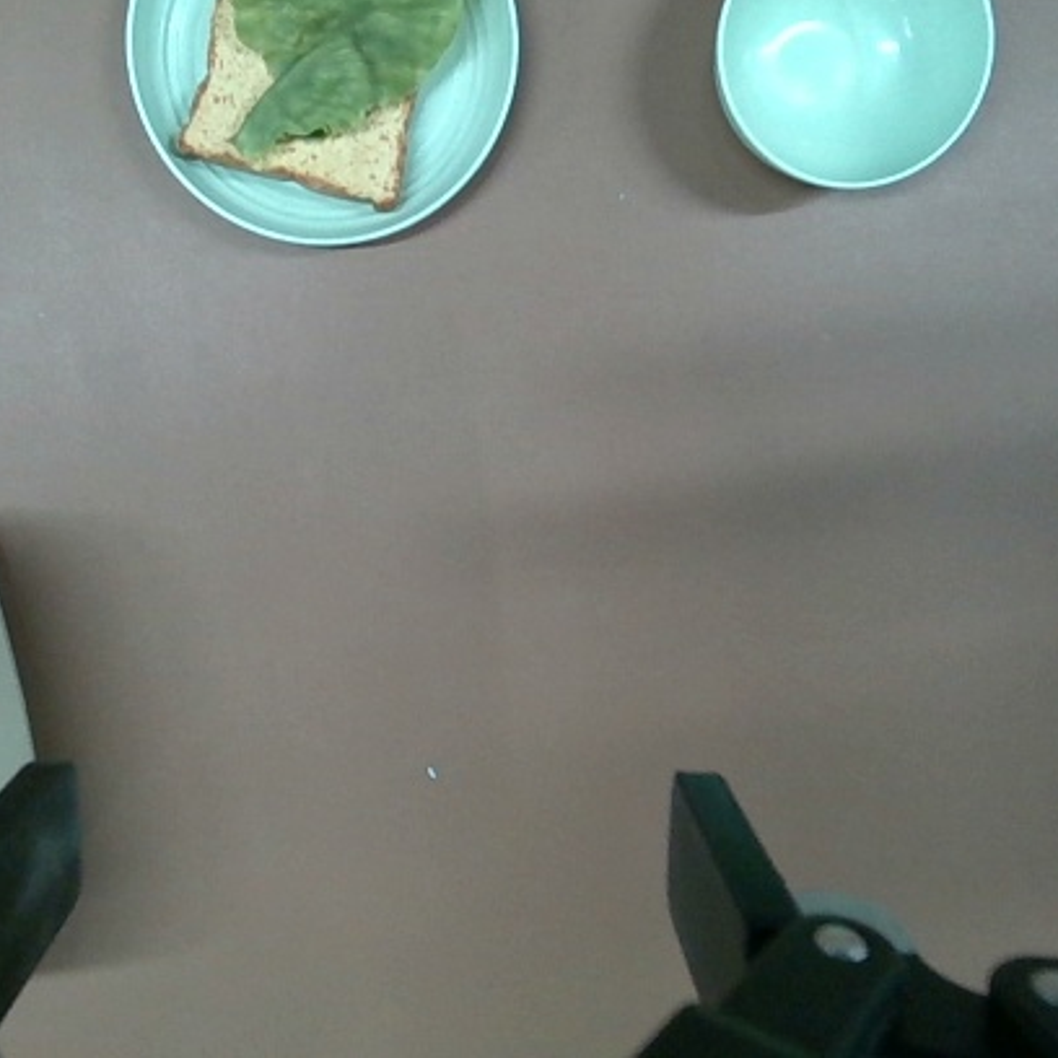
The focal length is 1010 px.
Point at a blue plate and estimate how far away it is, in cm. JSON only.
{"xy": [468, 97], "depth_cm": 52.7}
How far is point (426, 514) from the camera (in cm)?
56.3
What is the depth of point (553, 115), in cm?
53.7
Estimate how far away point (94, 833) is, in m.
0.584
